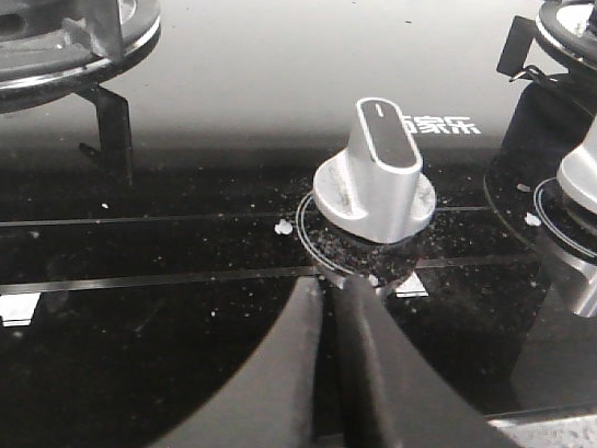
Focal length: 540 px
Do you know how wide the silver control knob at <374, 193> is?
Close to 4 cm.

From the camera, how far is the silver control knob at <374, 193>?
It's 17 cm away.

